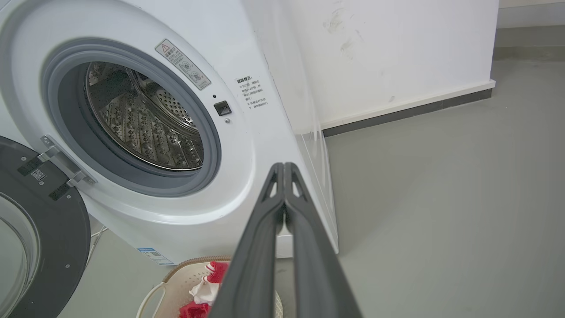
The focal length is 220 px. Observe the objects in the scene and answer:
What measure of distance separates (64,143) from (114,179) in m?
0.123

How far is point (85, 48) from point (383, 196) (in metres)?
0.782

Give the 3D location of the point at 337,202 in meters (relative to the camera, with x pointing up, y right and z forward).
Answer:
(-0.155, 0.192, 0.743)

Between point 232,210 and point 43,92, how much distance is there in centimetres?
41.5

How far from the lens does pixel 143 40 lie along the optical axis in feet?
0.996

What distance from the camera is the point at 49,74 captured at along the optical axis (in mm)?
352

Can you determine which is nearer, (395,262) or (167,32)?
(167,32)

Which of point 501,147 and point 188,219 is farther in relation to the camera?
point 501,147

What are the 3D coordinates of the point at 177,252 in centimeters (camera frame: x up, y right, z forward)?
(-29.5, -31.6, 66.1)

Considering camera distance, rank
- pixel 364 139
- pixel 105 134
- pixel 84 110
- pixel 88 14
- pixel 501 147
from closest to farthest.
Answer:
pixel 88 14, pixel 84 110, pixel 105 134, pixel 501 147, pixel 364 139

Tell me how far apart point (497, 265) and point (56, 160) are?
99.0 centimetres

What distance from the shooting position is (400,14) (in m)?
0.720

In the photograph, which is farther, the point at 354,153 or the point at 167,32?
the point at 354,153

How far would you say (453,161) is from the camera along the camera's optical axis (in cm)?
69.2

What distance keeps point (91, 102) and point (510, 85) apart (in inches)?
57.36

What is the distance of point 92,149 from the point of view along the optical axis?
480mm

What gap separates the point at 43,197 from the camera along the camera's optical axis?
1.420ft

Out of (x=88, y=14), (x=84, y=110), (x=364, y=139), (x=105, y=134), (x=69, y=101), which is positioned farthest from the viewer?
(x=364, y=139)

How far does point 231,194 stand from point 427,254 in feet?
1.624

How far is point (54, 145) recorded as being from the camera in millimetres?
451

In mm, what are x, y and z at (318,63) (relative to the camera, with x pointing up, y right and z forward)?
(365, 151, 858)

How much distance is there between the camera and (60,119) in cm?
41.2

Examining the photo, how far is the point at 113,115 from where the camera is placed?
23.88 inches
